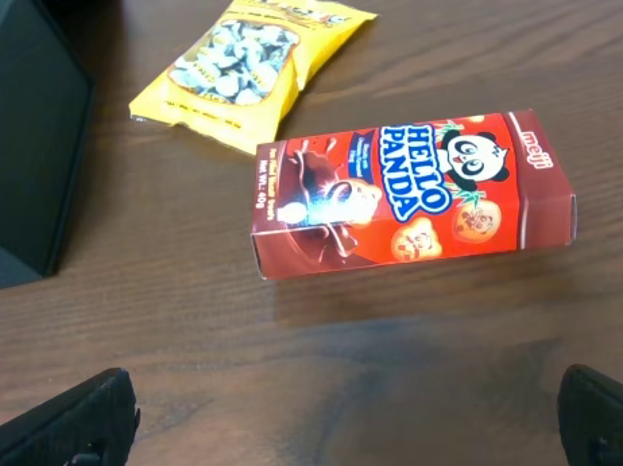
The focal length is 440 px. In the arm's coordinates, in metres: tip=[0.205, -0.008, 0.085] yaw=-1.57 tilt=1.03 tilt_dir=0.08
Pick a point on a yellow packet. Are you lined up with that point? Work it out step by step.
Yellow packet: at (225, 92)
Where the gripper would land if it went straight down: (371, 463)
Gap right in the picture ≈ -0.084 m
Gap up in the picture ≈ 0.211 m
Picture right, in the arm's axes = (cos(yaw), sin(yaw)) = (cos(-1.57), sin(-1.57)) = (0.001, -1.000)
Picture up, in the arm's axes = (-sin(yaw), cos(yaw)) = (1.000, 0.001)
Move = gap right * picture right + gap up * picture up = -0.084 * (0.001, -1.000) + 0.211 * (1.000, 0.001) = (0.211, 0.084) m
New position = tip + move = (0.205, -0.008) + (0.211, 0.084) = (0.416, 0.076) m
Distance to move = sqrt(0.211^2 + 0.084^2) = 0.227 m
Lined up (within 0.02 m)? 0.227 >= 0.02, so no
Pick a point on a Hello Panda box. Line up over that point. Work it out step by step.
Hello Panda box: at (441, 189)
Where the gripper would land if it went straight down: (371, 463)
Gap right in the picture ≈ 0.038 m
Gap up in the picture ≈ 0.102 m
Picture right, in the arm's axes = (cos(yaw), sin(yaw)) = (cos(-1.57), sin(-1.57)) = (0.001, -1.000)
Picture up, in the arm's axes = (-sin(yaw), cos(yaw)) = (1.000, 0.001)
Move = gap right * picture right + gap up * picture up = 0.038 * (0.001, -1.000) + 0.102 * (1.000, 0.001) = (0.102, -0.038) m
New position = tip + move = (0.205, -0.008) + (0.102, -0.038) = (0.307, -0.046) m
Distance to move = sqrt(0.102^2 + (-0.038)^2) = 0.109 m
Lined up to begin with (within 0.02 m)? 0.109 >= 0.02, so no
